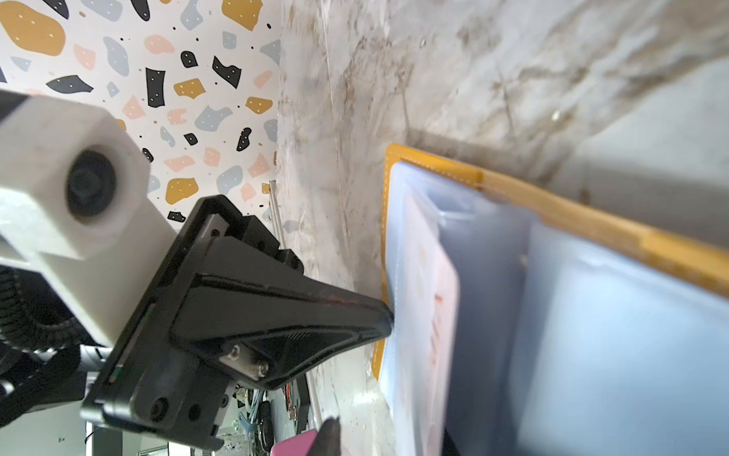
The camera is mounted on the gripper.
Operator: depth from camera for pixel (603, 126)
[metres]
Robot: Roughly 0.063 meters.
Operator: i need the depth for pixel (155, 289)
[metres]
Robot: 0.148 meters from the camera.
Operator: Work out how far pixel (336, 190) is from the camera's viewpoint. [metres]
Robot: Its depth is about 0.234 meters.
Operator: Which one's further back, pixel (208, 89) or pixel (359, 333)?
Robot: The farther one is pixel (208, 89).
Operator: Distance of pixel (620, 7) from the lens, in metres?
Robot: It's roughly 0.060 meters from the lens.
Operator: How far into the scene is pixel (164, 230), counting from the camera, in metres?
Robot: 0.158 meters from the camera.
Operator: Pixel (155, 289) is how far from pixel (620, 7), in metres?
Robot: Roughly 0.170 meters.
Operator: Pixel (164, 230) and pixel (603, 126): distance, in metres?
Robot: roughly 0.165 meters
